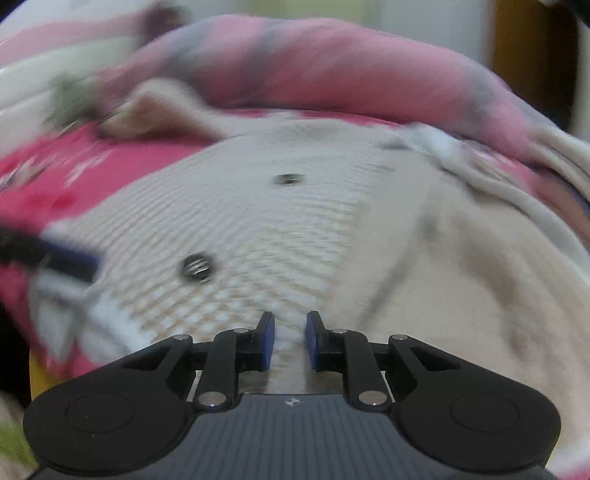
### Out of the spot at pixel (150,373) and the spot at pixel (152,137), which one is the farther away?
the spot at pixel (152,137)

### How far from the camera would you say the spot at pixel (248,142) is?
~47.3cm

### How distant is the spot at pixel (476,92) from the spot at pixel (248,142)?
~73.8cm

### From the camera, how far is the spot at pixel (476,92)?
~61.8cm

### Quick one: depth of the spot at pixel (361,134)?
~55.0cm

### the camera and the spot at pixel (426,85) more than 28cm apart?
yes

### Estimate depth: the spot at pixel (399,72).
~62.1cm

